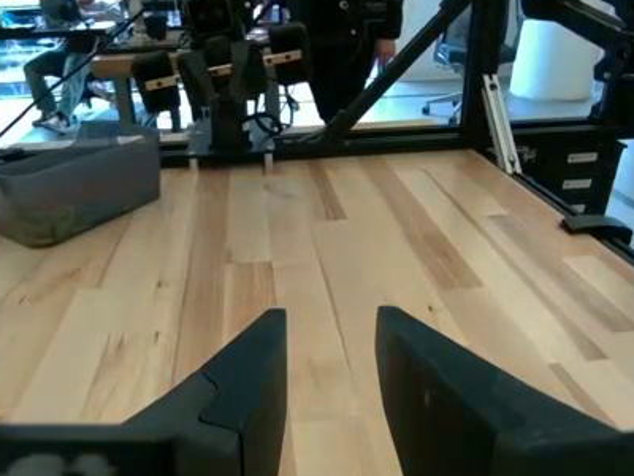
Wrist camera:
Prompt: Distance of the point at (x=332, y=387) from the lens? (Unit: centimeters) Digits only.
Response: 33.9

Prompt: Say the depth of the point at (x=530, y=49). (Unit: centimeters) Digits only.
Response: 423.5

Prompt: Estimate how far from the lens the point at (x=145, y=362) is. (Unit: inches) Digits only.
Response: 14.2

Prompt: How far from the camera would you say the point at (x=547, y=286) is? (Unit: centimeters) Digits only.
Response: 44.7

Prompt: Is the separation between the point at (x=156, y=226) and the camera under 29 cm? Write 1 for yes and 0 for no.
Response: 0

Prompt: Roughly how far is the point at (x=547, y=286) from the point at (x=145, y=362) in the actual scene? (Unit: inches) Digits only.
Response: 13.2

